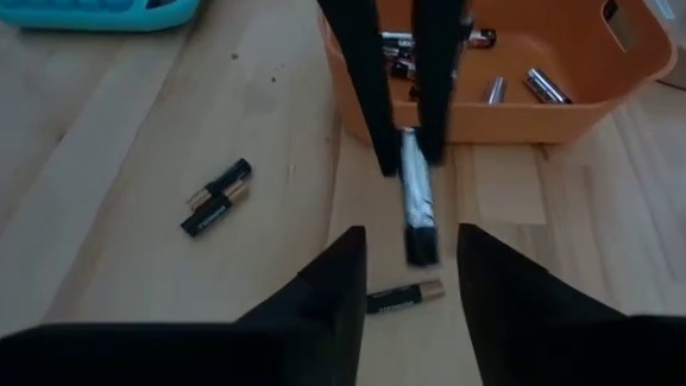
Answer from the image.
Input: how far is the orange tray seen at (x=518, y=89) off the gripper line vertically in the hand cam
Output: 12 millimeters up
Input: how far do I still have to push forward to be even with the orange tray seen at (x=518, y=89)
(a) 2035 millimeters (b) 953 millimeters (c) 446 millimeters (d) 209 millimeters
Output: d
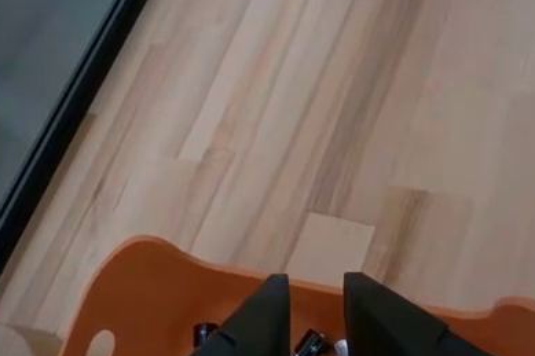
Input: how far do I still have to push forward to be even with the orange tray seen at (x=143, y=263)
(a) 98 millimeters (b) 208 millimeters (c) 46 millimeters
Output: a
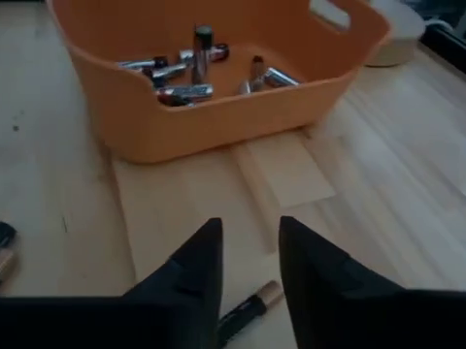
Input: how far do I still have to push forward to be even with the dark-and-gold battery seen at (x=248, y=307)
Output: 20 millimeters
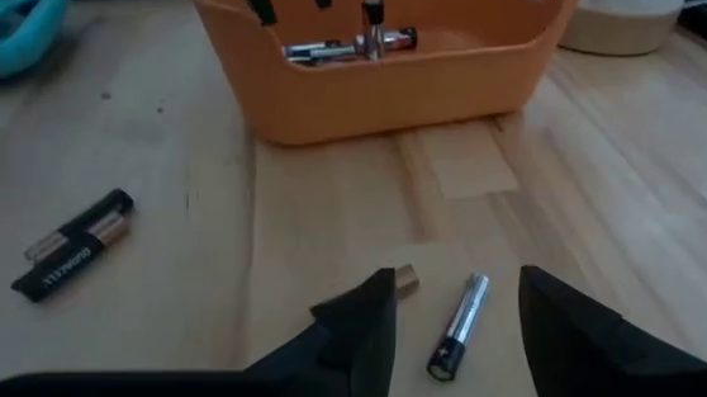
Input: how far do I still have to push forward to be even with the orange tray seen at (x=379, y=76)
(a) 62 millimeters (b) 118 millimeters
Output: b
